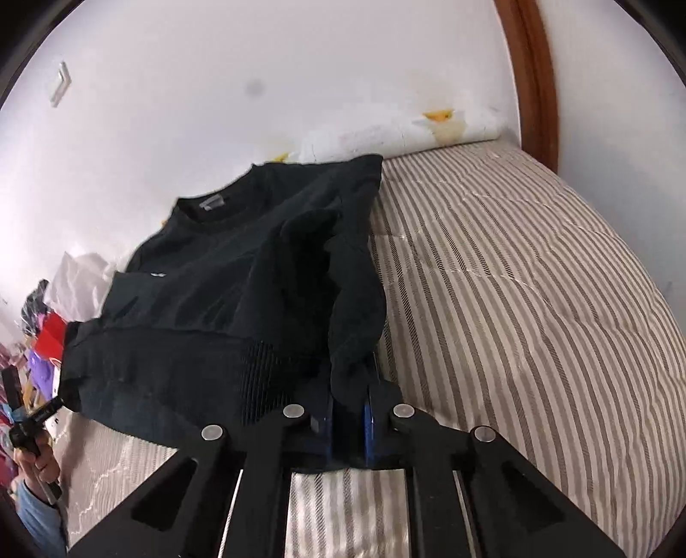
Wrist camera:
* **the white wall at (257, 86) depth estimate:** 11.0 inches
* **nearer item, the spot at (367, 181) vs the spot at (451, 159):** the spot at (367, 181)
* **range to the spot at (498, 298):** 6.0 inches
* **the spot at (351, 521) range from camera:** 3.9 inches
* **the spot at (466, 165) distance to camera:** 10.6 inches
* **closer to viewer the spot at (340, 216) vs the spot at (342, 109):** the spot at (340, 216)
